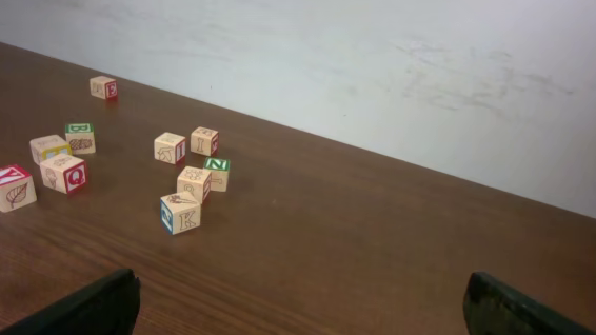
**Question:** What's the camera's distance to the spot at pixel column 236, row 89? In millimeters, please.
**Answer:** 653 mm.

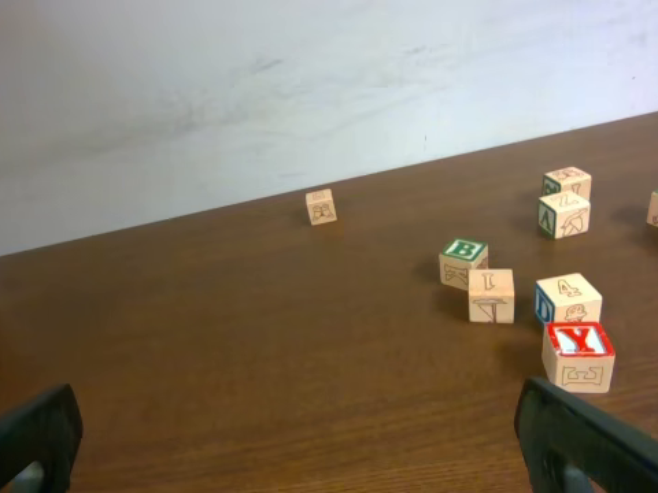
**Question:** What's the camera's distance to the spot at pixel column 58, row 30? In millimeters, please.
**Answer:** 506 mm.

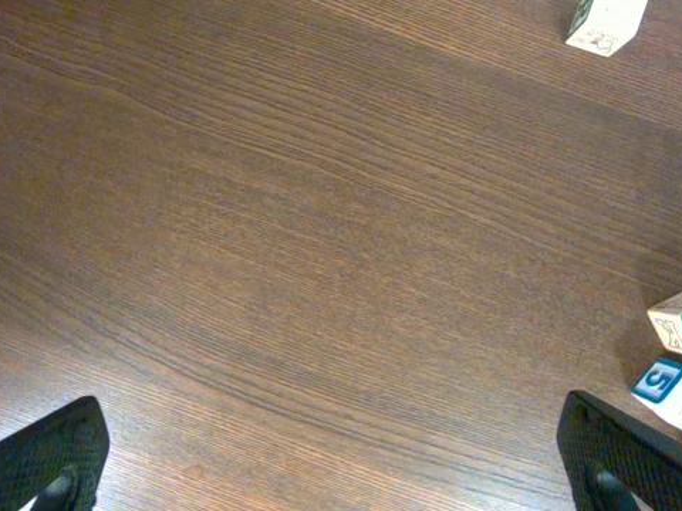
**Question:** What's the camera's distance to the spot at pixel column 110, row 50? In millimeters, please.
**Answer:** 320 mm.

